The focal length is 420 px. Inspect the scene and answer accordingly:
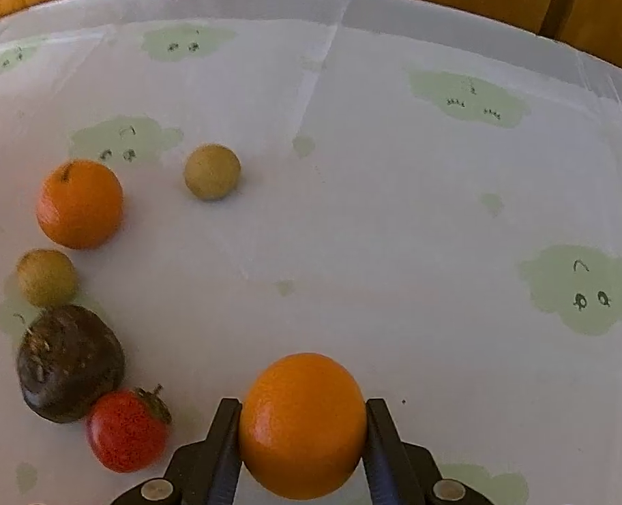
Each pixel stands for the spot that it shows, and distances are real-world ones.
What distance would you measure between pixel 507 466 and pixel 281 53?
24.1 cm

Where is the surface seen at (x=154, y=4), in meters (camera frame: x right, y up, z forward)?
(-0.121, 0.201, 0.274)

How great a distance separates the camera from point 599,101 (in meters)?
0.226

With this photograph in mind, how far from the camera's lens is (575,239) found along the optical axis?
0.173 meters

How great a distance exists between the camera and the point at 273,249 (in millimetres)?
169

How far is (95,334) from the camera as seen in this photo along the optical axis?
0.435 ft

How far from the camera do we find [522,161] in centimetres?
19.4

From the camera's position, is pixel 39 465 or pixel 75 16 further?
pixel 75 16

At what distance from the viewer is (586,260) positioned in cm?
16.8

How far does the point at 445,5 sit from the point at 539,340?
0.902 feet

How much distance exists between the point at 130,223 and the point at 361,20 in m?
0.198

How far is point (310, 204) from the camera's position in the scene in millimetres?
179

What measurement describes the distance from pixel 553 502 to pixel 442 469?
50 millimetres

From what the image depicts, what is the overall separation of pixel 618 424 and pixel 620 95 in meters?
0.240

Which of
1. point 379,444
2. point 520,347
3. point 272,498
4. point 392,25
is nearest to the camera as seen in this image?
point 379,444

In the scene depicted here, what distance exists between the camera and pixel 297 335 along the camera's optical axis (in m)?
0.152

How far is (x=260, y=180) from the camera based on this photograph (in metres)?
0.186

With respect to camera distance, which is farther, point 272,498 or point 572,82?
point 572,82

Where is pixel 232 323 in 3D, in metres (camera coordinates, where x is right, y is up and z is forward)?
(-0.030, -0.026, 0.154)

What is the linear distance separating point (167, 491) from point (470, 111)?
222 millimetres

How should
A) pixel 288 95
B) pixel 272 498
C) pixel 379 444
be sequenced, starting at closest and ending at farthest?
1. pixel 379 444
2. pixel 272 498
3. pixel 288 95

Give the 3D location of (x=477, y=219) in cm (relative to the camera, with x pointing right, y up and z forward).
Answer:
(7.4, 1.6, 17.7)
